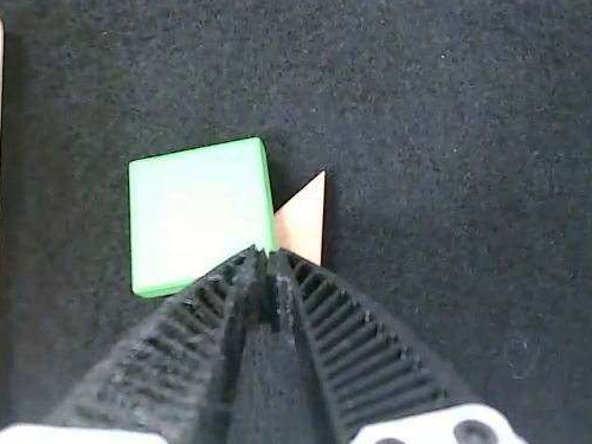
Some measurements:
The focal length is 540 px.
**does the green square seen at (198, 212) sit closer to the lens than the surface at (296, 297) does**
No.

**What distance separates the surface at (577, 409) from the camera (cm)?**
14.5 centimetres.

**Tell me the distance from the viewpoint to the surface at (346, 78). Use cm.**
15.1 centimetres.

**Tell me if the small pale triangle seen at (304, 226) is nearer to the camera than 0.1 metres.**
No.

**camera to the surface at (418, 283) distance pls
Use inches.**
5.8 inches.

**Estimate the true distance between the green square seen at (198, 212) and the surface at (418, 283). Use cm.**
6.2 centimetres.

